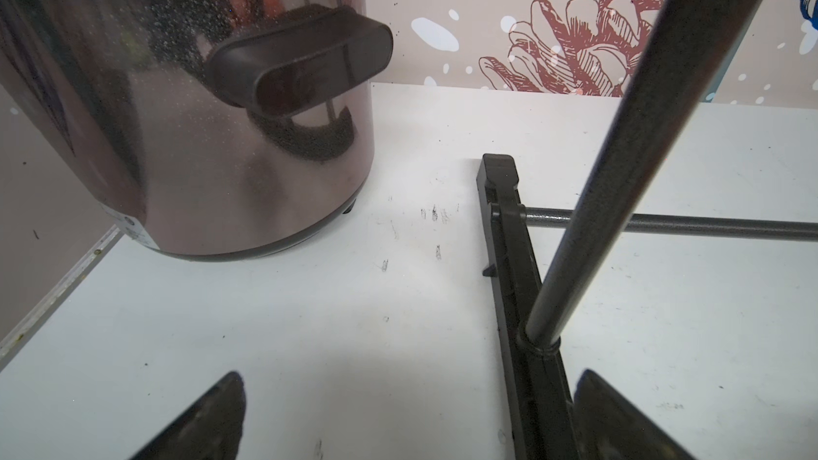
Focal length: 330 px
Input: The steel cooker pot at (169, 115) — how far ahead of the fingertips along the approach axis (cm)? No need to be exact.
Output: 7 cm.
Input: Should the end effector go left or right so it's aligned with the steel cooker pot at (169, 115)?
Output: Left.
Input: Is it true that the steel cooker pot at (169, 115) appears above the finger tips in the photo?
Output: Yes.
